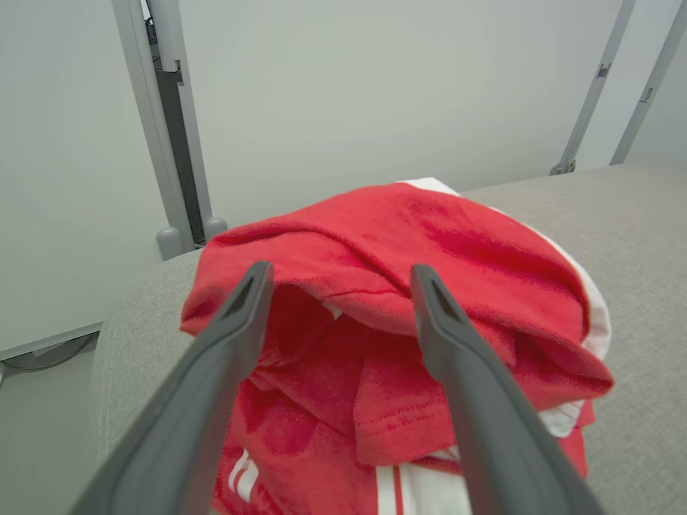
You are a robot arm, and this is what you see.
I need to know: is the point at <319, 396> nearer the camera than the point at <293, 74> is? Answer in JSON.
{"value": true}
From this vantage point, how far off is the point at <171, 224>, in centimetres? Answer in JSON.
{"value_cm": 60.2}
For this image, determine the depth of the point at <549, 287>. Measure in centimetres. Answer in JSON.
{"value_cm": 14.1}
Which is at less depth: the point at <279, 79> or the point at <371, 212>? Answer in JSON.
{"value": "point at <371, 212>"}
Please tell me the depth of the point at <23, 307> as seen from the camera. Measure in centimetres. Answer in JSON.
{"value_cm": 54.8}
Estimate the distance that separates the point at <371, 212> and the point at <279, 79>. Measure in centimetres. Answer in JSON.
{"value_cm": 49.8}
